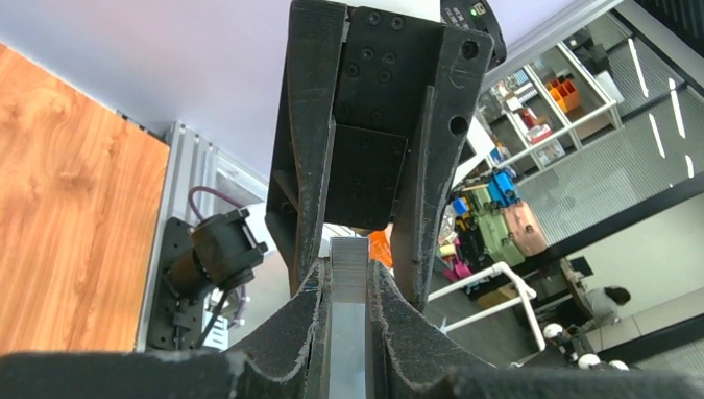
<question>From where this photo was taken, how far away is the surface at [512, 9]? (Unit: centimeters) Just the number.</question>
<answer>73.8</answer>
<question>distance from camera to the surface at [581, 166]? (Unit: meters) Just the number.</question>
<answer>3.760</answer>
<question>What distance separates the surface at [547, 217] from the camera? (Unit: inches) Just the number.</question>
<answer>147.9</answer>
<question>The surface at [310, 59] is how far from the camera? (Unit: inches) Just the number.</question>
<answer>7.1</answer>
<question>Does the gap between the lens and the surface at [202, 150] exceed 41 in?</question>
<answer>No.</answer>
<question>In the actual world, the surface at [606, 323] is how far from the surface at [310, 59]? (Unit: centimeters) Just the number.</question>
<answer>391.0</answer>
